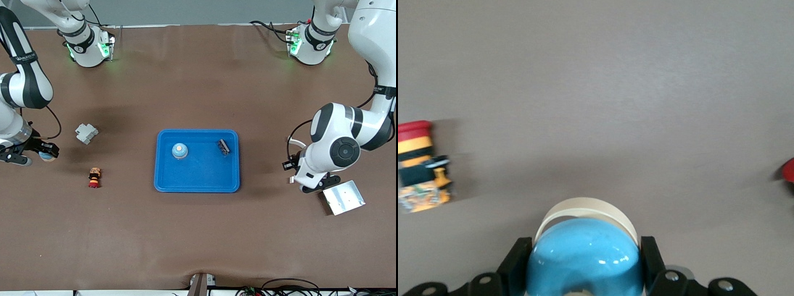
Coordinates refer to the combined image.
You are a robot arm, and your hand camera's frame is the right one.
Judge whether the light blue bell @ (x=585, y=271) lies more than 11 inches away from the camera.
no
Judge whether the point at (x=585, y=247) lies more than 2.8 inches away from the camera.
yes
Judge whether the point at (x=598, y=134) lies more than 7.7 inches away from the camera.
yes
